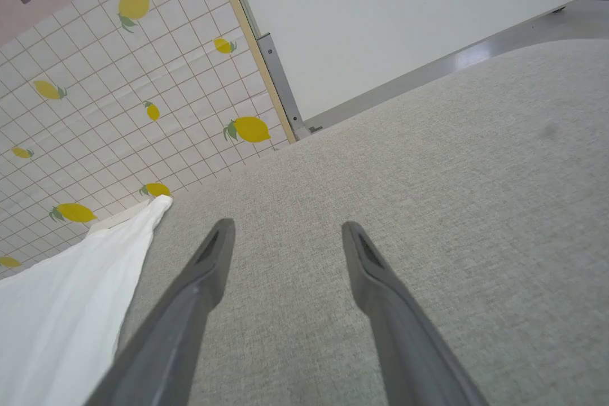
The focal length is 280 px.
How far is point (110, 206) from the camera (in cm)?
83.7
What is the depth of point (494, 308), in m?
0.109
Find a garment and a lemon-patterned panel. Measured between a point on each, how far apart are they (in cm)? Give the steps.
Garment: pixel (30, 317), depth ≈ 22.8 cm
Lemon-patterned panel: pixel (57, 113), depth ≈ 65.9 cm
Offset in the image plane ≈ 45.3 cm
Depth offset = 65.9 - 22.8 = 43.1 cm
Total distance = sqrt(offset in the image plane^2 + depth offset^2) = sqrt(45.3^2 + 43.1^2) = 62.5 cm
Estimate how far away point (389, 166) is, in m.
0.198
